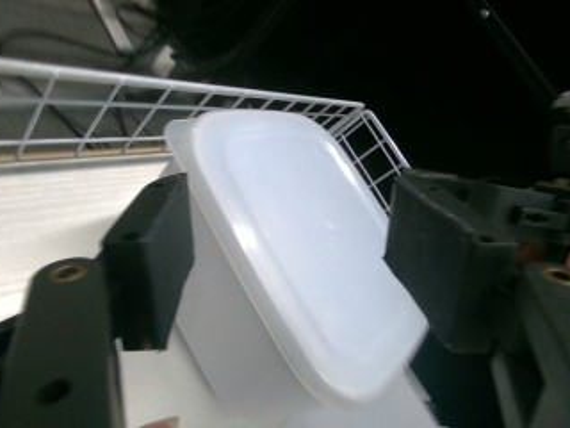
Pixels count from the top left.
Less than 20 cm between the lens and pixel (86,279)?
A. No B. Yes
B
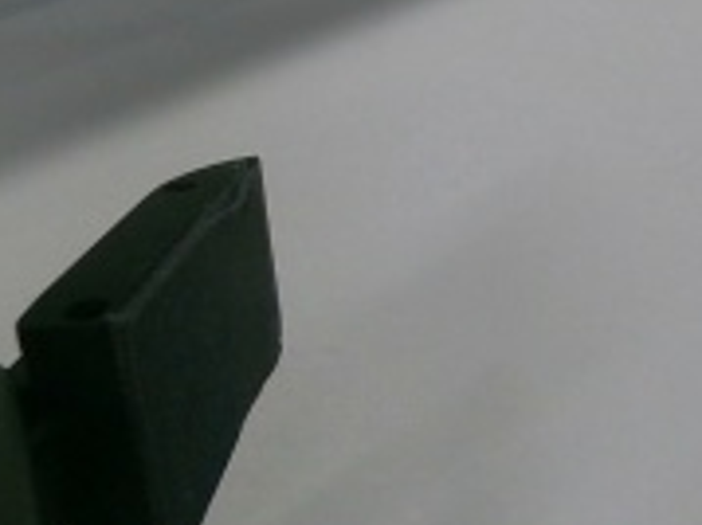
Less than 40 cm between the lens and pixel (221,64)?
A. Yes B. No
A
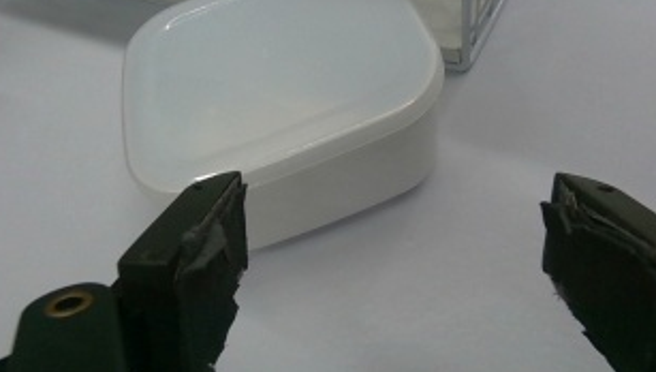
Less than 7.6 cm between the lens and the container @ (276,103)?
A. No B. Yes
A
